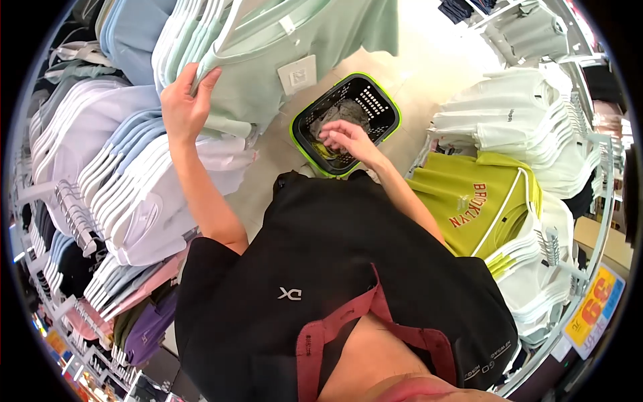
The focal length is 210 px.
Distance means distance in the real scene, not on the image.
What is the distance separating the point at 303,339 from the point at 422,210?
1.197ft

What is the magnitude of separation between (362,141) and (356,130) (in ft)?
0.096

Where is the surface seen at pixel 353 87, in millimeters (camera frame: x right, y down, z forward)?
(183, -725, 1207)

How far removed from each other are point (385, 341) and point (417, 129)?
5.329 ft

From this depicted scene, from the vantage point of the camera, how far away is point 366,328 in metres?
0.170

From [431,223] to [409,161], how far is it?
1241 mm

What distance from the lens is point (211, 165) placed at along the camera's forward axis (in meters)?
0.492

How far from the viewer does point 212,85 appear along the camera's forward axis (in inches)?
7.81

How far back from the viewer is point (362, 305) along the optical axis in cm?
17.6

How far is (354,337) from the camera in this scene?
6.36 inches

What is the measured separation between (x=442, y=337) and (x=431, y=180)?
0.921 metres

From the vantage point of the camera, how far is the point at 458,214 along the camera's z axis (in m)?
0.687

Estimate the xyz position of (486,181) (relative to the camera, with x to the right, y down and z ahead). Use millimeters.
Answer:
(628, -62, 627)

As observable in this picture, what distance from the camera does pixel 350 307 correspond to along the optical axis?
0.551ft

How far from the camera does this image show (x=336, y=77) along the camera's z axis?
1.515m

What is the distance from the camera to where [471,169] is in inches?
28.78

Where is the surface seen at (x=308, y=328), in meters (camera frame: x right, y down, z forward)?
(-0.013, 0.100, 0.135)
